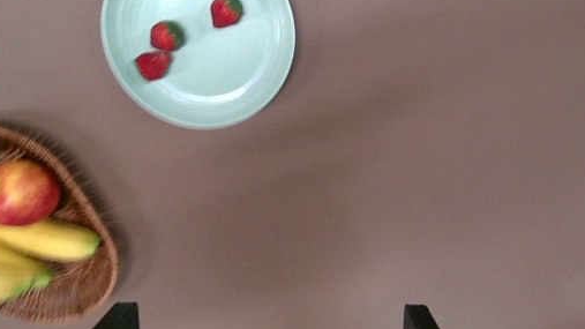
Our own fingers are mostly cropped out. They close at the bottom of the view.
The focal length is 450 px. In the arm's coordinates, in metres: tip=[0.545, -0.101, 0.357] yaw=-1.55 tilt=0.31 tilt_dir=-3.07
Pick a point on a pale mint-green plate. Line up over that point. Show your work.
Pale mint-green plate: at (226, 70)
Where the gripper would land: (284, 77)
Offset right in the image ≈ -0.064 m
Offset up in the image ≈ 0.005 m
Image right, in the arm's axes = (cos(yaw), sin(yaw)) = (cos(-1.55), sin(-1.55)) = (0.021, -1.000)
Image up, in the arm's axes = (-sin(yaw), cos(yaw)) = (1.000, 0.021)
Move = offset right × image right + offset up × image up = -0.064 × (0.021, -1.000) + 0.005 × (1.000, 0.021) = (0.004, 0.064) m
Goal = tip + move = (0.545, -0.101) + (0.004, 0.064) = (0.549, -0.037) m
Length of the move = √(0.004² + 0.064²) = 0.064 m
Lined up before the move (within 0.02 m)? 0.064 ≥ 0.02, so no
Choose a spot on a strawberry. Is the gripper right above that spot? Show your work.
Strawberry: at (226, 9)
Where the gripper would land: (284, 77)
Offset right in the image ≈ -0.054 m
Offset up in the image ≈ 0.073 m
Image right, in the arm's axes = (cos(yaw), sin(yaw)) = (cos(-1.55), sin(-1.55)) = (0.021, -1.000)
Image up, in the arm's axes = (-sin(yaw), cos(yaw)) = (1.000, 0.021)
Move = offset right × image right + offset up × image up = -0.054 × (0.021, -1.000) + 0.073 × (1.000, 0.021) = (0.072, 0.056) m
Goal = tip + move = (0.545, -0.101) + (0.072, 0.056) = (0.617, -0.045) m
Length of the move = √(0.072² + 0.056²) = 0.091 m
Lined up (within 0.02 m)? 0.091 ≥ 0.02, so no
